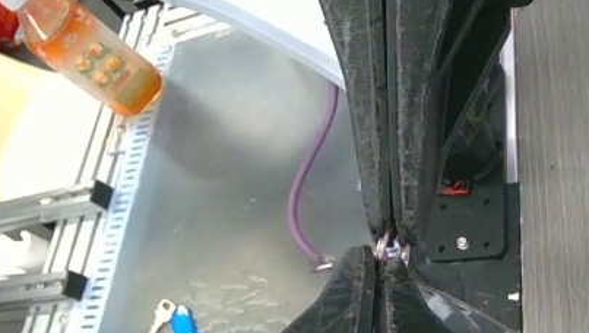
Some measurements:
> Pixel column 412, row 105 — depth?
The camera is 140 millimetres from pixel column 412, row 105.
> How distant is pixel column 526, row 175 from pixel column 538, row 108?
About 69 millimetres, straight-line.
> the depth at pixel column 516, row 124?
Somewhere near 561 millimetres.
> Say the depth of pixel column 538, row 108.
The depth is 555 millimetres.
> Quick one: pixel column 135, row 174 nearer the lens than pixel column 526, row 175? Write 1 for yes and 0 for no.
0
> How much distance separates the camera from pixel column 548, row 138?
Roughly 536 millimetres.
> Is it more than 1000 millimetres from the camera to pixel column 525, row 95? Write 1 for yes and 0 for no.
0
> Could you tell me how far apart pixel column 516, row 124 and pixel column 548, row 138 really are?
They're about 35 millimetres apart.
